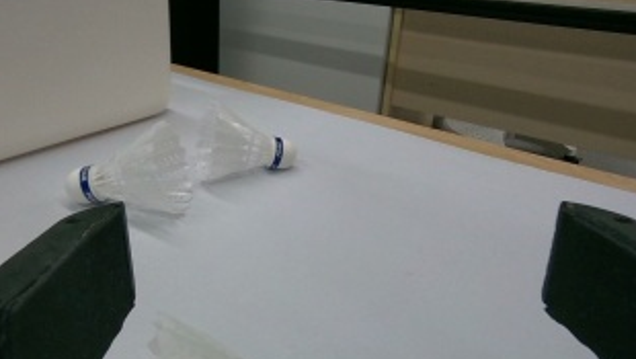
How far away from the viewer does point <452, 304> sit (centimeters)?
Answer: 23.8
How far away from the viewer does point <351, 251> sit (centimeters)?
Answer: 27.5
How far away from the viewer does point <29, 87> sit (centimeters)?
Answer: 34.2
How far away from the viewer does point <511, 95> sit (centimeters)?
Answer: 140.2
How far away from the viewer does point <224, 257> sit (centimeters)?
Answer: 26.0
